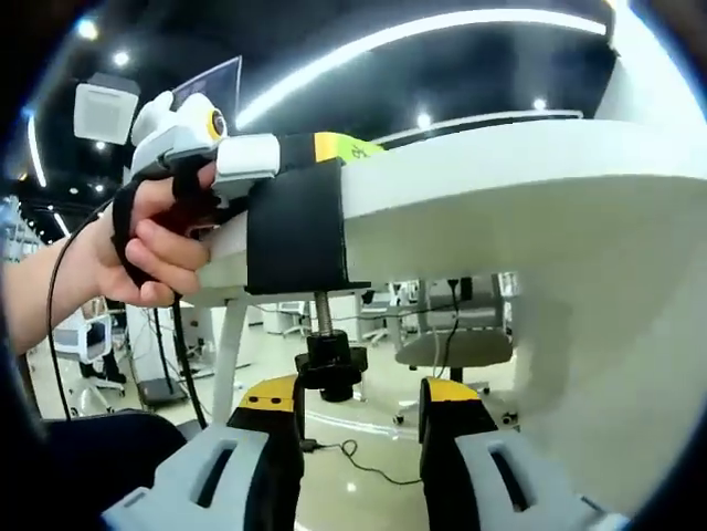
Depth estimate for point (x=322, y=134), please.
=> Around 4 inches
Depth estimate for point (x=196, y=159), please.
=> Around 4 inches
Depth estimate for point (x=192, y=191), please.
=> Around 4 inches
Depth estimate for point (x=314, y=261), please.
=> Around 3 inches
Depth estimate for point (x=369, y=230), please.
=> Around 4 inches
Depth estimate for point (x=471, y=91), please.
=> Around 85 inches
